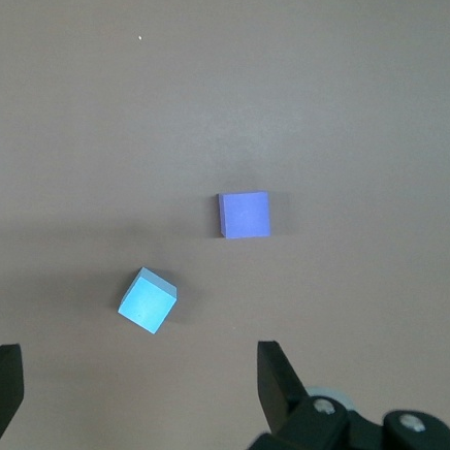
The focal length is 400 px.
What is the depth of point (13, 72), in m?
0.583
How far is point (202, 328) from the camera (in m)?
0.606
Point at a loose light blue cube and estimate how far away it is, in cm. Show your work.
Position in the image: (146, 302)
Opposite edges: (128, 288), (168, 313)
Apparent size = sqrt((168 - 128)**2 + (313 - 288)**2) = 47 px
Physical size ~ 6.5 cm
Depth = focal length * physical size / apparent size = 400 * 6.5 / 47 = 55.3 cm
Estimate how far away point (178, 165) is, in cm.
59.0
